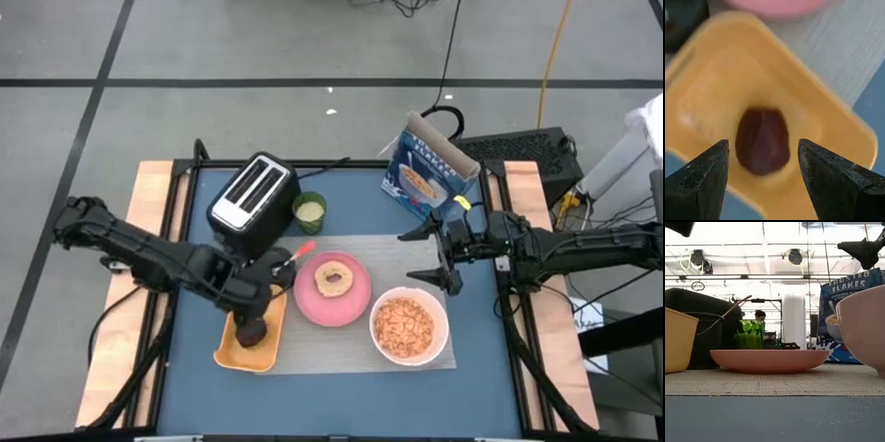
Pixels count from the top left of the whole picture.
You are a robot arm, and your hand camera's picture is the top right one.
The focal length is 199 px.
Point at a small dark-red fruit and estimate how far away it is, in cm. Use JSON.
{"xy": [762, 140], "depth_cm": 19.6}
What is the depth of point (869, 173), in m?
0.06
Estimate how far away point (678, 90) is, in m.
0.21
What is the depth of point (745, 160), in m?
0.21
